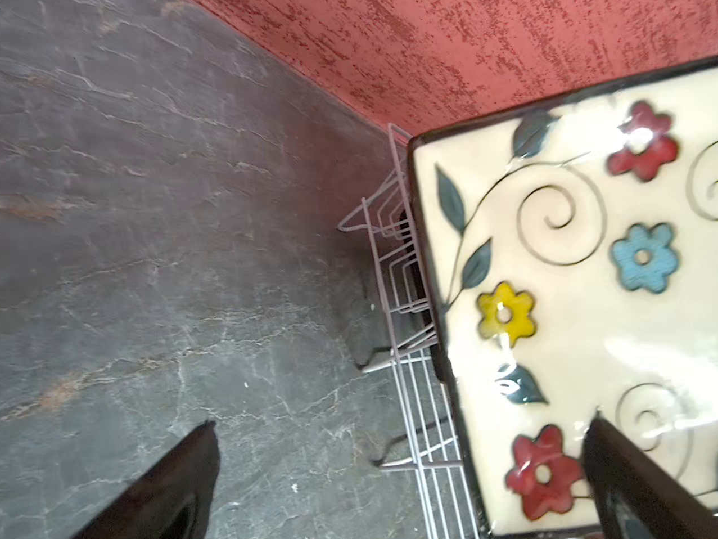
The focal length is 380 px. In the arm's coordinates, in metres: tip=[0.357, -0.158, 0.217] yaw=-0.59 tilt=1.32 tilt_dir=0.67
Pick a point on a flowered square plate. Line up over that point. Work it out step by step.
Flowered square plate: at (632, 217)
Going straight down, the gripper lands at: (89, 515)
Error right in the picture ≈ 0.115 m
Error up in the picture ≈ 0.112 m
Picture right, in the arm's axes = (cos(yaw), sin(yaw)) = (cos(-0.59), sin(-0.59)) = (0.831, -0.556)
Picture up, in the arm's axes = (-sin(yaw), cos(yaw)) = (0.556, 0.831)
Move = error right * picture right + error up * picture up = 0.115 * (0.831, -0.556) + 0.112 * (0.556, 0.831) = (0.158, 0.029) m
Goal = tip + move = (0.357, -0.158) + (0.158, 0.029) = (0.515, -0.129) m
Distance to move = sqrt(0.158^2 + 0.029^2) = 0.161 m
Lined up before the move (within 0.02 m)? 0.161 >= 0.02, so no
